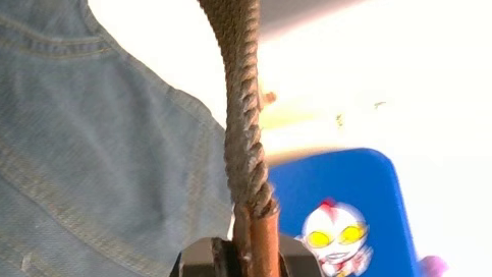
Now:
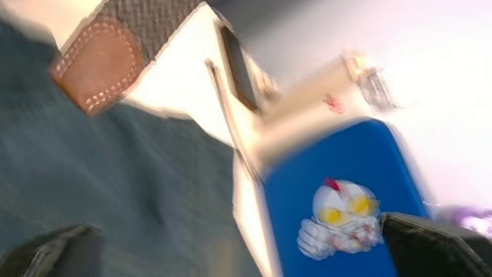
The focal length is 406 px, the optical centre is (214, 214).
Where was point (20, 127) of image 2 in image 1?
[35, 73]
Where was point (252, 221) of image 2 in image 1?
hidden
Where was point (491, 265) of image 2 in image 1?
on the gripper
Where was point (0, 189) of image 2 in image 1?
out of view
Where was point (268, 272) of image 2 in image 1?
out of view
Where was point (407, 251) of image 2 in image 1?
on the gripper
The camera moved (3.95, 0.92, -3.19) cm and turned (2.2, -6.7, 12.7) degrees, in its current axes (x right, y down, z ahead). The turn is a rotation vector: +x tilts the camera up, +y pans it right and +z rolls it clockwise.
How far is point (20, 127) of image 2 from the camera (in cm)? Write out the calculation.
Same point in image 1: (35, 73)
Lens distortion: small
Without the rotation = (35, 73) rotated by (-2.2, 6.7, -12.7) degrees = (67, 131)
Shift in x = 67 - 20 = 47 px
Pixels from centre = 67 - 214 = -147 px
Depth = (focal length × move right - pixels from centre × move ahead) / shift = (406 × 3.95 - (-147) × (-3.19)) / 47 = (1603.7 - 468.93) / 47 = 1134.77 / 47 = 24.1 cm
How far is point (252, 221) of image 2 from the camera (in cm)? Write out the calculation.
Same point in image 1: hidden, so can't triangulate
Depth by eye ≈ 46.7 cm
